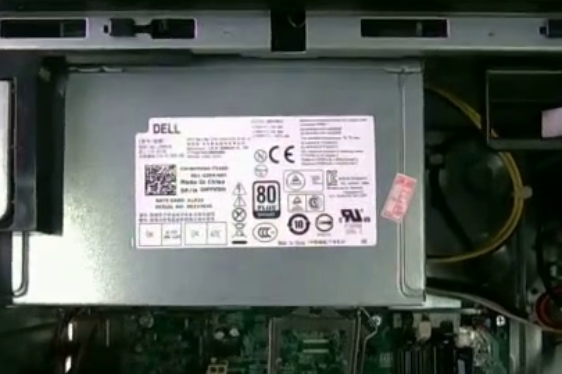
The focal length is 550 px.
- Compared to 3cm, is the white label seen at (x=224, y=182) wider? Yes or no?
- Yes
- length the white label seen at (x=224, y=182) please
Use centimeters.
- 7.7cm
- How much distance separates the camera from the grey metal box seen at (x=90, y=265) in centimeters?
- 17.7cm
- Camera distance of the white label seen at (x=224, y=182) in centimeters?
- 17.8cm
